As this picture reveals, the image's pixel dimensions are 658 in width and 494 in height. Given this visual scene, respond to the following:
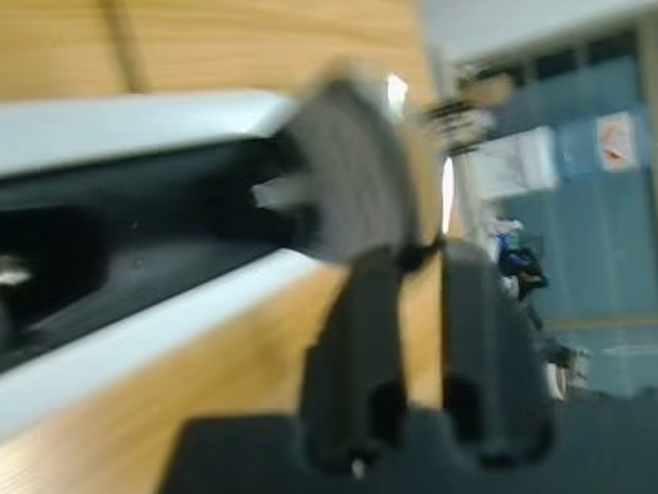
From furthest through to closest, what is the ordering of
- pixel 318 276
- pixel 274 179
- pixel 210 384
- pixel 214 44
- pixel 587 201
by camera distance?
pixel 587 201, pixel 318 276, pixel 214 44, pixel 210 384, pixel 274 179

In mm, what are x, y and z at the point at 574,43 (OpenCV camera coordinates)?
(1001, -835, 2195)

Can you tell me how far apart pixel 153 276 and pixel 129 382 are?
0.27 m

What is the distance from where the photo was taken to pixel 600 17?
210.2cm

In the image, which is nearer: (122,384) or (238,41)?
(122,384)

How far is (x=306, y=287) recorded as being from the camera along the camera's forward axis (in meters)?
0.60

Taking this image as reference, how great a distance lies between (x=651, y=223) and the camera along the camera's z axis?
7.210ft

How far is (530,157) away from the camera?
2.30m

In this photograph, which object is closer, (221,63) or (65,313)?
(65,313)

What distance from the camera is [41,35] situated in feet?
1.34

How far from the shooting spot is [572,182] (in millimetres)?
2322

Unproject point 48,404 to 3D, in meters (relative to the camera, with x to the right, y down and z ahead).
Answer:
(-0.080, 0.046, 0.166)

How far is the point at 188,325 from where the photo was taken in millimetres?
205

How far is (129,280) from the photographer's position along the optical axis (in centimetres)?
18.3

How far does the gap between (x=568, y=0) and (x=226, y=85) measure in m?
2.08

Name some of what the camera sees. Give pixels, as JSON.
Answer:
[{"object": "lid lever", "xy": [348, 171]}]

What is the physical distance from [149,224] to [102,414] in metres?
0.27

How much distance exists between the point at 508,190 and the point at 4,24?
2.23 metres
